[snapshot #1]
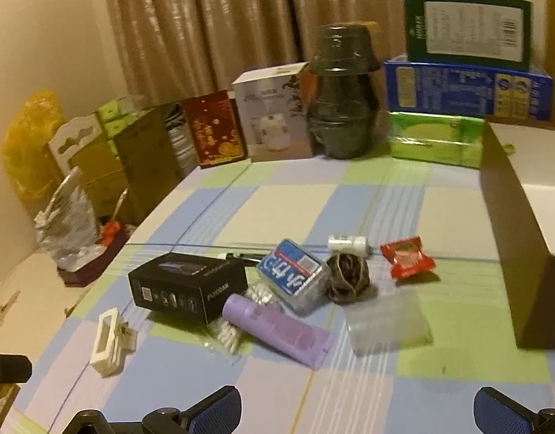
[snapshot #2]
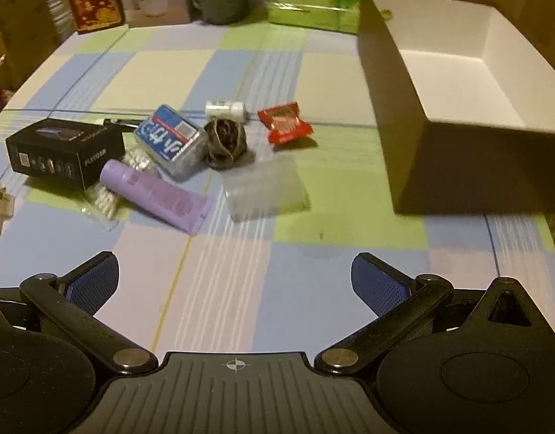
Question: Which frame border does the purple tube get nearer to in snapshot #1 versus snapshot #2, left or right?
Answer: right

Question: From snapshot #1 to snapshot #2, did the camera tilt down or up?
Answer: down

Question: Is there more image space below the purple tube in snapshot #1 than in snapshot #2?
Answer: no

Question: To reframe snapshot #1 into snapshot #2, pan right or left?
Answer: right

